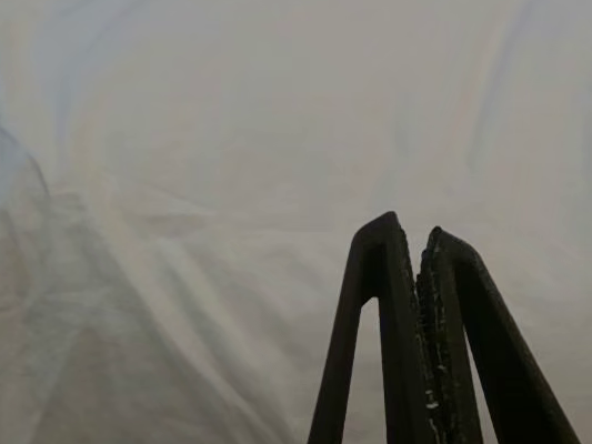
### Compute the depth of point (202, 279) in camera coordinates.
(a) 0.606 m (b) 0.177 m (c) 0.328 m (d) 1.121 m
c

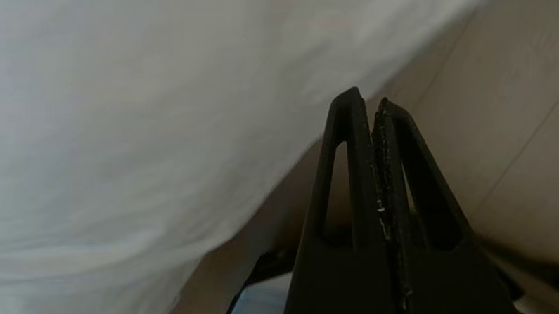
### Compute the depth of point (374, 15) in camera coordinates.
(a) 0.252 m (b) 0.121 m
a

